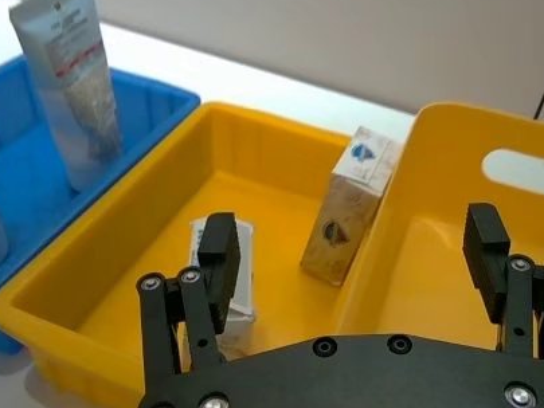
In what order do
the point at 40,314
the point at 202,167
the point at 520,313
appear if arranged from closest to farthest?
the point at 520,313, the point at 40,314, the point at 202,167

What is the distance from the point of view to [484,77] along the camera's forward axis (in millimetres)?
538

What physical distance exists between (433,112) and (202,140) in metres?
0.189

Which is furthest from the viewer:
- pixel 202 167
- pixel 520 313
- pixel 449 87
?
pixel 449 87

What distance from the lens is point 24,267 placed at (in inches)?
12.15

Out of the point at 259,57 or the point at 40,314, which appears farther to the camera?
the point at 259,57

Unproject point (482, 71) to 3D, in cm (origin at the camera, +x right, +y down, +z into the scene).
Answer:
(22.4, -14.1, 53.4)

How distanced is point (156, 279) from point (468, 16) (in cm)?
45.7

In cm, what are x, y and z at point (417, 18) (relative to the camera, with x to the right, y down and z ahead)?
(14.9, -19.2, 52.1)

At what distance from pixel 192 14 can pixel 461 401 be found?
1.989 ft

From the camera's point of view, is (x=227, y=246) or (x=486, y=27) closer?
(x=227, y=246)

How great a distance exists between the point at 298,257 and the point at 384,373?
301mm

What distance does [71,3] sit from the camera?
34.8 cm

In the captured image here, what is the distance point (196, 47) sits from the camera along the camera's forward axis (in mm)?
664

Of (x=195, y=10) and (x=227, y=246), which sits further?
(x=195, y=10)

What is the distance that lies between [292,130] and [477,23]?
0.237 m

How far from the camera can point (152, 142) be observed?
1.317 ft

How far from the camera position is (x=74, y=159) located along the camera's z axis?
42.5cm

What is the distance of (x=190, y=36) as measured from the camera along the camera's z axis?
655 mm

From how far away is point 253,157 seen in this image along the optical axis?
0.453 meters

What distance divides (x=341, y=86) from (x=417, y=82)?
9.1cm

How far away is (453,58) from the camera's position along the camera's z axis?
0.538m

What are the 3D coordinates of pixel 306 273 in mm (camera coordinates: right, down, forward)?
(27, 51, 399)
